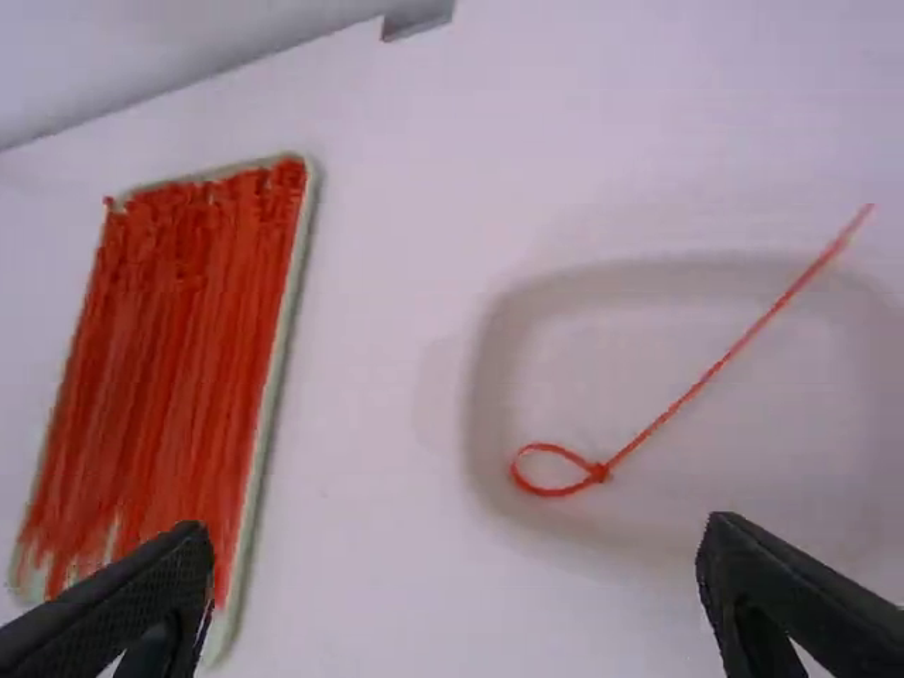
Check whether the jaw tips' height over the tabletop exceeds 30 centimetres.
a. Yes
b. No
b. No
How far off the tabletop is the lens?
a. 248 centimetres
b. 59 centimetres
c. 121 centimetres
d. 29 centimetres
d. 29 centimetres
